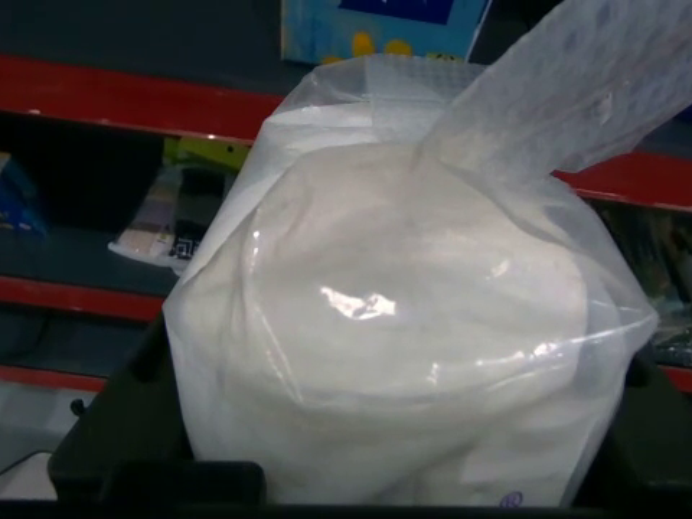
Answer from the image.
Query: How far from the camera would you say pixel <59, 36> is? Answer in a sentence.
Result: It's roughly 333 millimeters from the lens.
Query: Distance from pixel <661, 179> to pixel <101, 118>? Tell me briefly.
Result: approx 406 millimeters
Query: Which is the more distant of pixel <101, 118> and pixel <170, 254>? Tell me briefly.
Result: Pixel <170, 254>, by depth.
